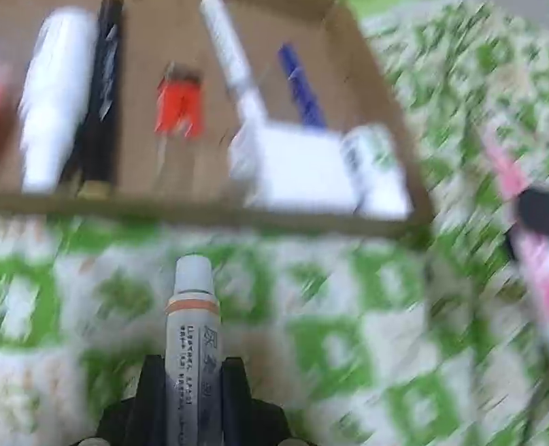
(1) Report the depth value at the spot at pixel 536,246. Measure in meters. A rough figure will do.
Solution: 0.13 meters
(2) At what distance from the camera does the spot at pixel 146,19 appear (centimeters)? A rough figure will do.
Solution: 23 centimeters
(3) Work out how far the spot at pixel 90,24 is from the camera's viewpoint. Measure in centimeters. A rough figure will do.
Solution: 17 centimeters
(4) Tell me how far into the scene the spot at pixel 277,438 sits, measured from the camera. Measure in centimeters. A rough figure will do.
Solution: 8 centimeters
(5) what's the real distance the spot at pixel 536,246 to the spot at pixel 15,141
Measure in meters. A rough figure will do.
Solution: 0.21 meters
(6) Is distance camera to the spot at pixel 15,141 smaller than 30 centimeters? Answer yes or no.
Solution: yes
